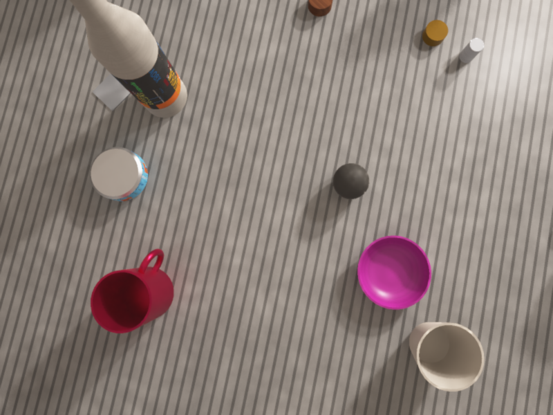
Along the camera's viewing axis, the can near (118, 174) is 24.5 in out.
Along the camera's viewing axis, the mug near (131, 296) is 24.8 in out.
Along the camera's viewing axis, the surface at (395, 237) is 23.7 in out.
Along the camera's viewing axis, the cylinder near (471, 50) is 24.5 in out.
